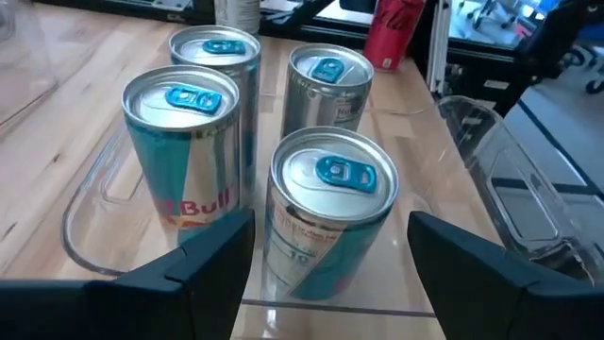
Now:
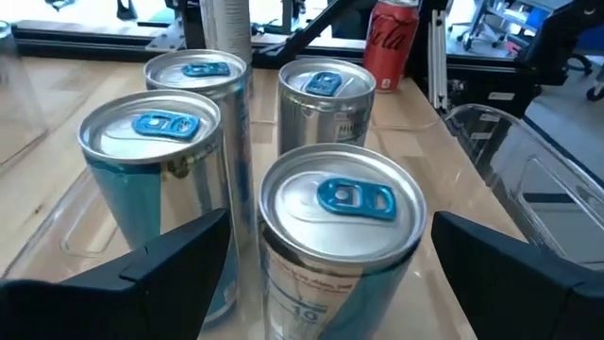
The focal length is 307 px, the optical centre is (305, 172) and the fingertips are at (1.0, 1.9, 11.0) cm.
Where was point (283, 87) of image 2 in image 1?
[292, 70]
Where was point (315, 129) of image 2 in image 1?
[317, 110]
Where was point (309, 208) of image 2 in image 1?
[308, 178]
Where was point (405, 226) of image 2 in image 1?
[381, 197]
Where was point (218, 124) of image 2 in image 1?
[237, 101]
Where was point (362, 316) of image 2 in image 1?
[343, 263]
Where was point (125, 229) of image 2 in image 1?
[152, 184]
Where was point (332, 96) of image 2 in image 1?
[334, 83]
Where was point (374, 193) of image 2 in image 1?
[360, 170]
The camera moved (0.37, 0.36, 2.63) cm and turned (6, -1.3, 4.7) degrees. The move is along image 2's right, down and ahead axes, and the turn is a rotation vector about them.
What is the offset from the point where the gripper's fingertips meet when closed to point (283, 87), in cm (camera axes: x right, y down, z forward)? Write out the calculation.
Match in image 1: (292, 70)
Lens distortion: small
Without the rotation = (292, 70) rotated by (-6, 1.3, -4.7) degrees = (292, 106)
Disparity in y = 106 − 87 = 19 px
Pixels from centre = 106 − 172 = -66 px
Depth = (focal length × move down − pixels from centre × move ahead) ÷ disparity = (307 × 0.36 − (-66) × 2.63) ÷ 19 = (110.52 − (-173.58)) ÷ 19 = 284.1 ÷ 19 = 15.0 cm
Right of the camera = (x − centre x) × depth ÷ focal length = (283 − 305) × 15.0 ÷ 307 = -1.1 cm
Down from the camera = (y − centre y) × depth ÷ focal length = (87 − 172) × 15.0 ÷ 307 = -4.2 cm
Offset = (right, down, depth) − fingertips = (-1.1, -4.2, 15.0) − (1.0, 1.9, 11.0) = (-2.1, -6.1, 4.0) cm
If I closed now, would that point be between the fingertips? no
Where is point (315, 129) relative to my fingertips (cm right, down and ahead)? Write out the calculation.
Match in image 1: (317, 110)
Lens distortion: small
Without the rotation = (317, 110) rotated by (-6, 1.3, -4.7) degrees = (320, 142)
Disparity in y = 142 − 129 = 13 px
Pixels from centre = 142 − 172 = -30 px
Depth = (focal length × move down − pixels from centre × move ahead) ÷ disparity = (307 × 0.36 − (-30) × 2.63) ÷ 13 = (110.52 − (-78.9)) ÷ 13 = 189.42 ÷ 13 = 14.6 cm
Right of the camera = (x − centre x) × depth ÷ focal length = (315 − 305) × 14.6 ÷ 307 = 0.5 cm
Down from the camera = (y − centre y) × depth ÷ focal length = (129 − 172) × 14.6 ÷ 307 = -2.0 cm
Offset = (right, down, depth) − fingertips = (0.5, -2.0, 14.6) − (1.0, 1.9, 11.0) = (-0.5, -3.9, 3.6) cm
If I closed now, would that point be between the fingertips? no
